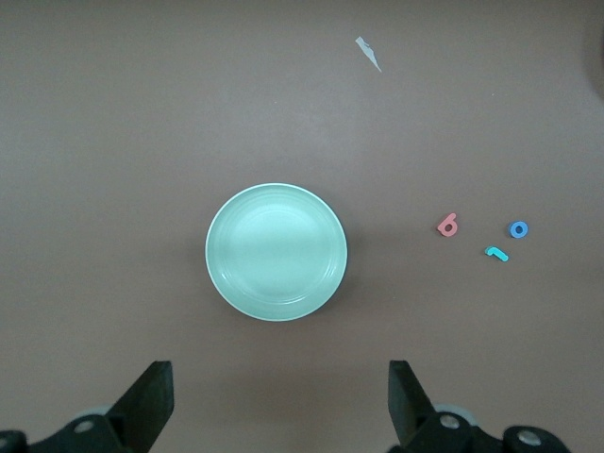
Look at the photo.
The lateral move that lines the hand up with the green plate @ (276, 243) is 3 cm left.
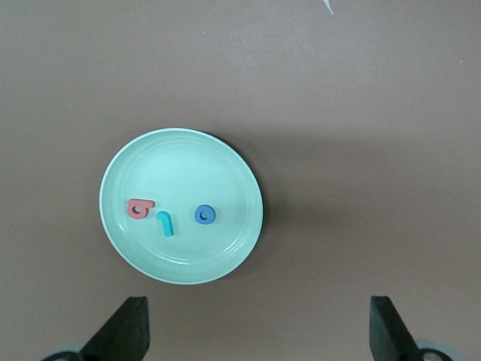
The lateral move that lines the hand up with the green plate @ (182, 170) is 12 cm left.
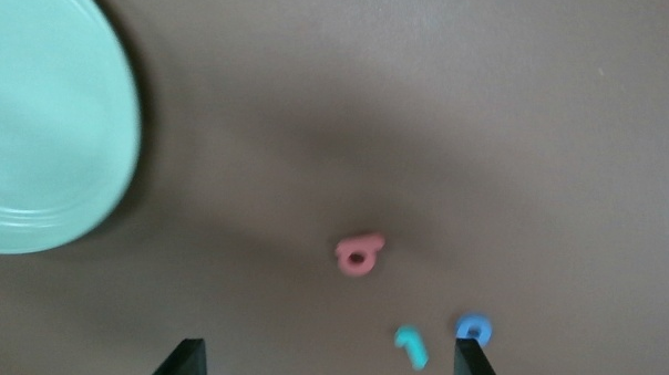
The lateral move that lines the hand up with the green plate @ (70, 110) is 17 cm left.
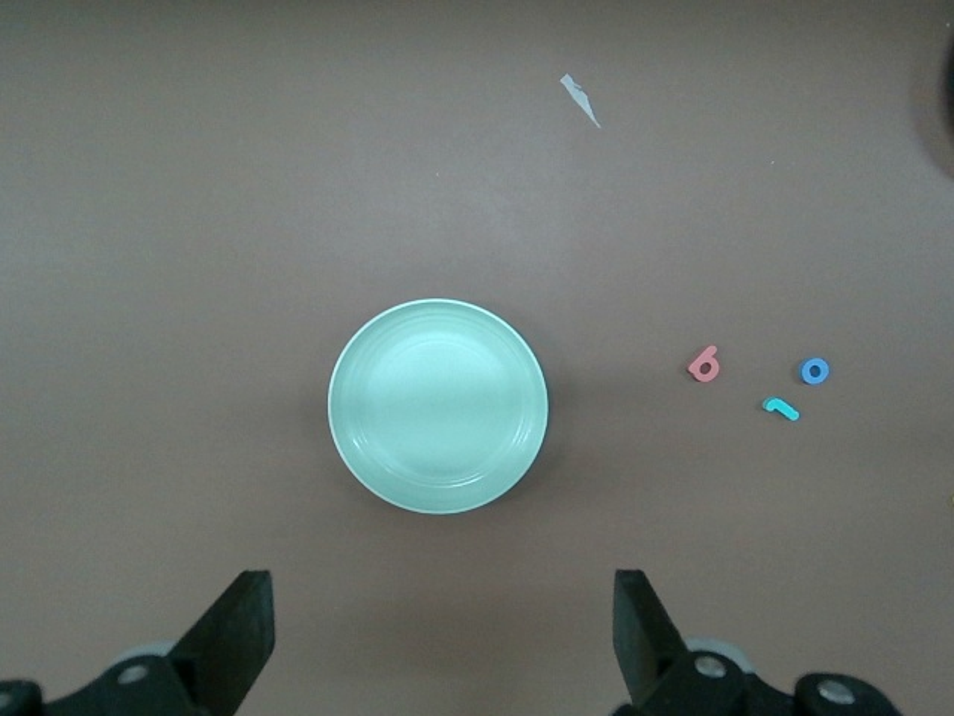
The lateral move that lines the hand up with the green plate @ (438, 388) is 3 cm left.
